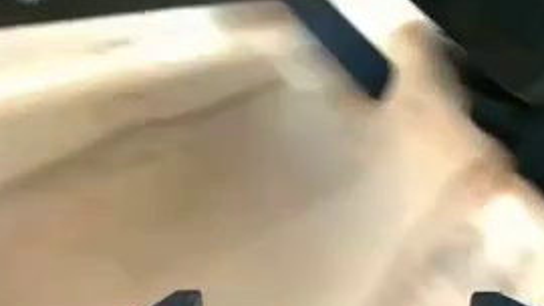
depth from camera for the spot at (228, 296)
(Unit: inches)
Around 7.7 in.
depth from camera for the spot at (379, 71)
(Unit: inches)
Around 13.5 in.
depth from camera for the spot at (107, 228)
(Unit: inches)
Around 7.4 in.
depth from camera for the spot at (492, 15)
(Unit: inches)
Around 8.0 in.
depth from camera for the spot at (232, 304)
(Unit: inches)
Around 7.6 in.
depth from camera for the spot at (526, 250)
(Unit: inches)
Around 12.7 in.
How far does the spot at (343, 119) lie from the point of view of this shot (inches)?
Around 12.2 in.
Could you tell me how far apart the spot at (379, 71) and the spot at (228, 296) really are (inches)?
Around 7.3 in.
